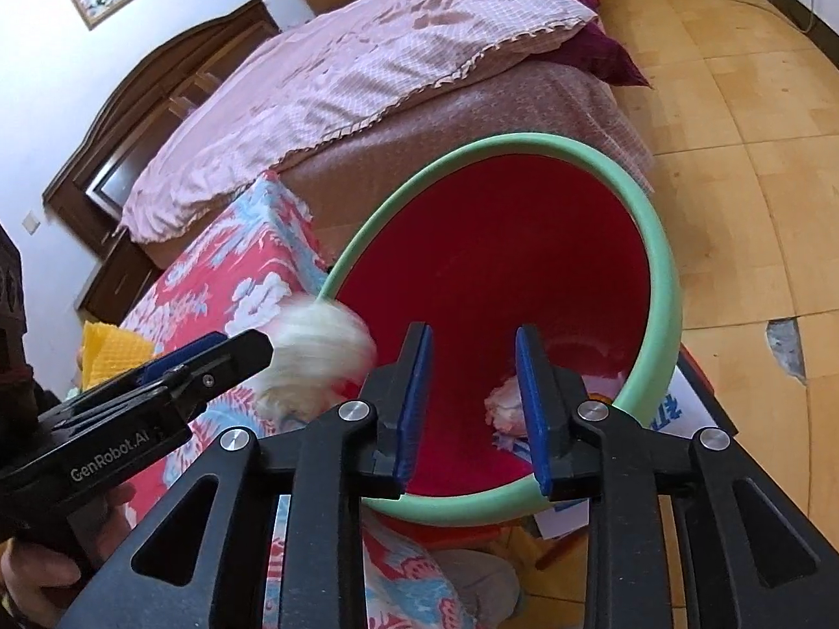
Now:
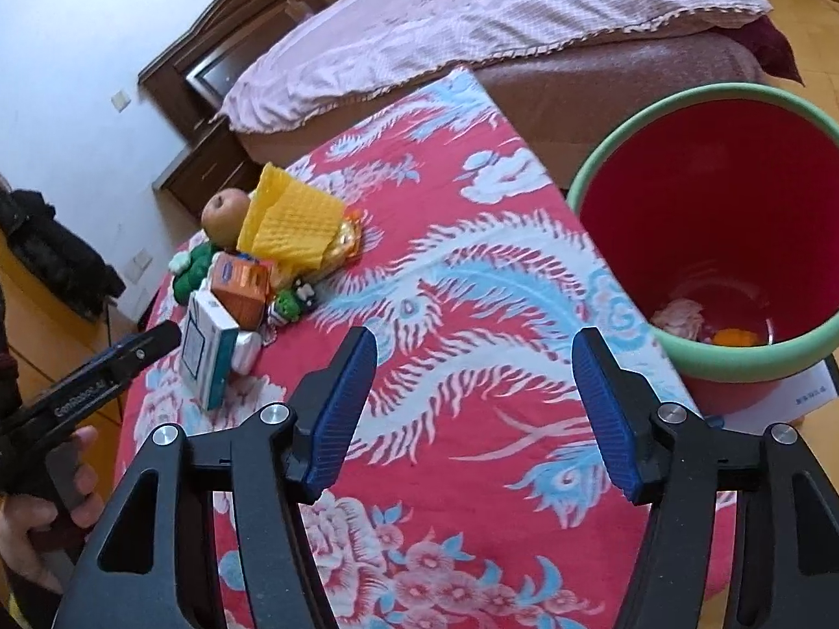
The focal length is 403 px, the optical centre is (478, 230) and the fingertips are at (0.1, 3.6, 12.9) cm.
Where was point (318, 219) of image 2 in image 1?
[131, 365]
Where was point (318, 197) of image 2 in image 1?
[132, 342]
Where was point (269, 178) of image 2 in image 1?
[91, 333]
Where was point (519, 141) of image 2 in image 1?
[273, 262]
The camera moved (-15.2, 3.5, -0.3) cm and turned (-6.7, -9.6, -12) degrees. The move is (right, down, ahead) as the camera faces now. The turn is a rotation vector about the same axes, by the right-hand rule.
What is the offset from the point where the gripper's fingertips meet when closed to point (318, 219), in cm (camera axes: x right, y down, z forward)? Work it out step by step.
Same point in image 1: (131, 365)
Lens distortion: too large to triangulate
Depth by eye ≈ 30.8 cm
Right of the camera ≈ -13.0 cm
Down from the camera ≈ -1.0 cm
Offset = (right, down, depth) - fingertips = (-13.0, -1.0, 30.8) - (0.1, 3.6, 12.9) = (-13.1, -4.6, 17.9) cm
Would the fingertips close on that exact spot? no
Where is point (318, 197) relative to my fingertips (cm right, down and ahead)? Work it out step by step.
Same point in image 1: (132, 342)
Lens distortion: too large to triangulate
Depth by eye ≈ 31.9 cm
Right of the camera ≈ -13.4 cm
Down from the camera ≈ -2.9 cm
Offset = (right, down, depth) - fingertips = (-13.4, -2.9, 31.9) - (0.1, 3.6, 12.9) = (-13.5, -6.5, 19.0) cm
Would the fingertips close on that exact spot? no
